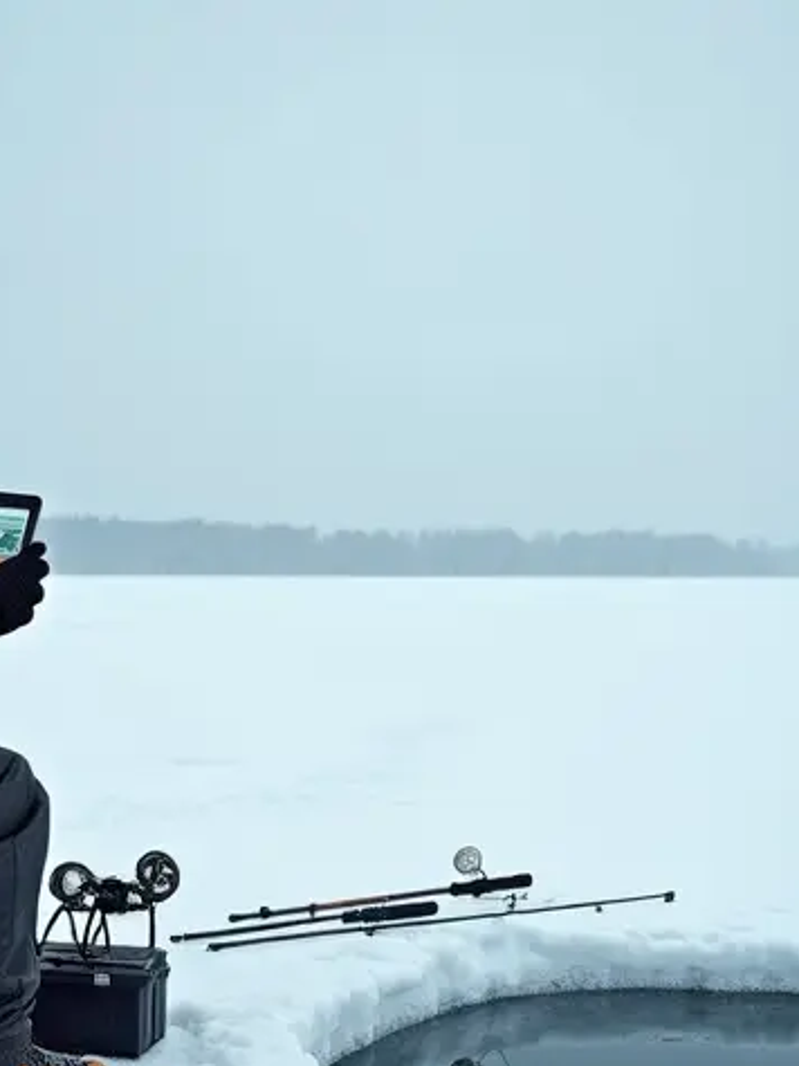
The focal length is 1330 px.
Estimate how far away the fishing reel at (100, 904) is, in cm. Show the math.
Opposite edges: (48, 890), (180, 872)
Real span ≈ 32.8 cm
Apparent span = √((180 − 48)² + (890 − 872)²) = 133 px
Distance from the camera = focal length × real span ÷ apparent span = 1330 × 32.8 ÷ 133 = 328.0 cm
